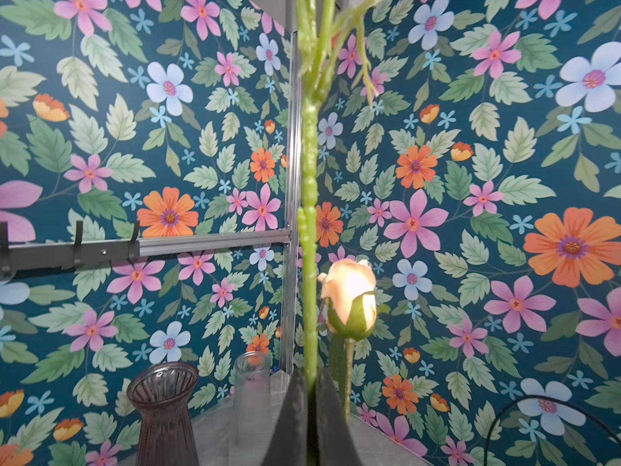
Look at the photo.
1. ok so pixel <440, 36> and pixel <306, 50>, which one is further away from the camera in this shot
pixel <440, 36>
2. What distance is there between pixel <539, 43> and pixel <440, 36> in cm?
17.1 cm
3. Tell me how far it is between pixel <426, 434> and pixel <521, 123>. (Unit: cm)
63.5 cm
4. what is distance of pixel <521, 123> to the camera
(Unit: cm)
45.0 cm
